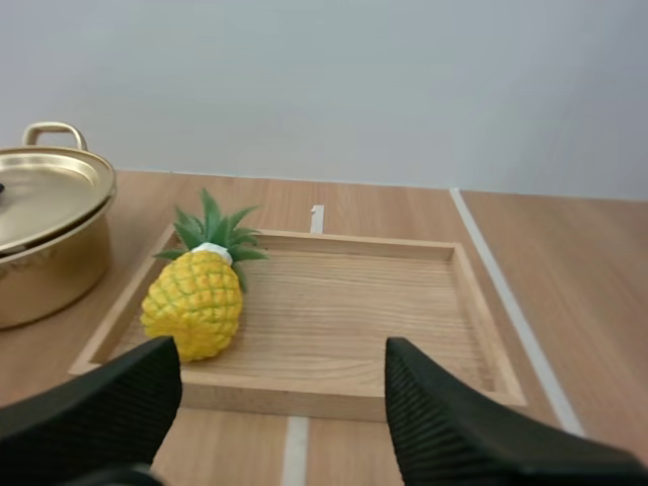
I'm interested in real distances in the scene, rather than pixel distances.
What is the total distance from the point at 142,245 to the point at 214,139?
0.529 ft

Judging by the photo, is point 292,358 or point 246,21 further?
point 246,21

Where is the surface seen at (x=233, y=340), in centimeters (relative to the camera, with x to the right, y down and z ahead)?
(-6.3, 6.3, 26.5)

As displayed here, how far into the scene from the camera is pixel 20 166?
0.326 meters

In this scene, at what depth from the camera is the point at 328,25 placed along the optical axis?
0.383 meters

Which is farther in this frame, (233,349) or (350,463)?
(233,349)

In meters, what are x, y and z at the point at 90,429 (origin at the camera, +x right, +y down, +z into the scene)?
(-0.047, 0.036, 0.077)

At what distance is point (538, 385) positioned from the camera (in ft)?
0.838

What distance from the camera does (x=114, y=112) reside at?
44.2 centimetres

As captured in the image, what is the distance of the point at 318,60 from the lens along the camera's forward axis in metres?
0.402

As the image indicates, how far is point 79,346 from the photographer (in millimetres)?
266

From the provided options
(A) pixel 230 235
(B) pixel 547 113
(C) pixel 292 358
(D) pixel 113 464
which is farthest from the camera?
(B) pixel 547 113

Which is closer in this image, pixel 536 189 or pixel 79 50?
pixel 79 50

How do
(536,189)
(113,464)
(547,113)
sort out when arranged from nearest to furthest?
1. (113,464)
2. (547,113)
3. (536,189)

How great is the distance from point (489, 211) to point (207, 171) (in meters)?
0.337

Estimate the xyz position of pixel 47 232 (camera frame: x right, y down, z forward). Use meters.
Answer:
(-0.176, -0.009, 0.245)

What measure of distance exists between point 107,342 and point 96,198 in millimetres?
106

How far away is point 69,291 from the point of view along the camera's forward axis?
0.285 m

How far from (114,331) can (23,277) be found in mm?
67

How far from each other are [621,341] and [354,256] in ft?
0.698

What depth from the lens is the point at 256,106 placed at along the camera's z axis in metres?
0.433

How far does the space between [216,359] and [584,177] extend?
0.466m

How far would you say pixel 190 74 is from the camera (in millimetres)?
416
